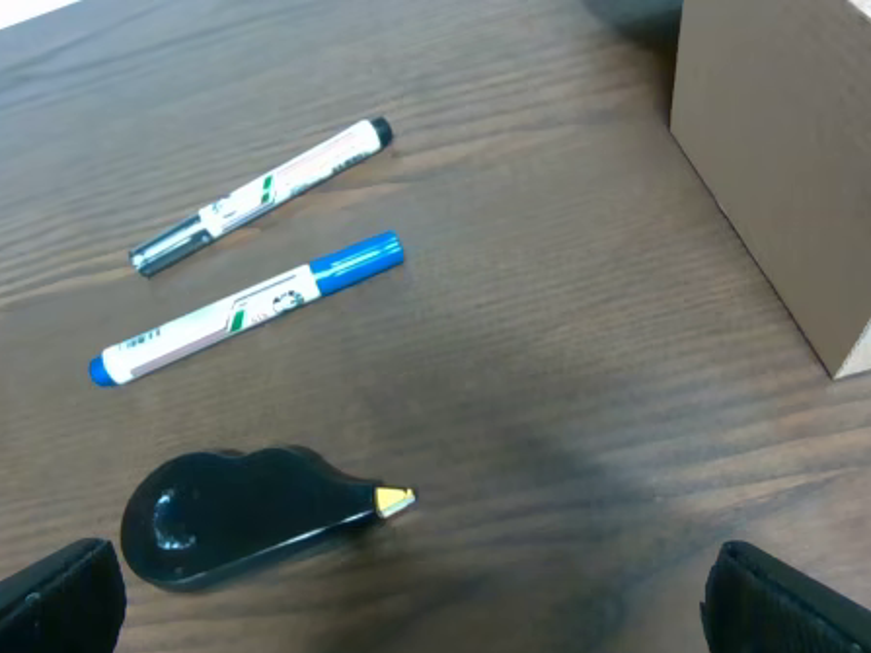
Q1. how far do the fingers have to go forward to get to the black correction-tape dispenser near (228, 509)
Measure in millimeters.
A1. 91 mm

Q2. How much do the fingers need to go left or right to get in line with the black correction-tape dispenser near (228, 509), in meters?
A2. 0.057 m to the left

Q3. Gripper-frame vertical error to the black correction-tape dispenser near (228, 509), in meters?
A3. 0.064 m down

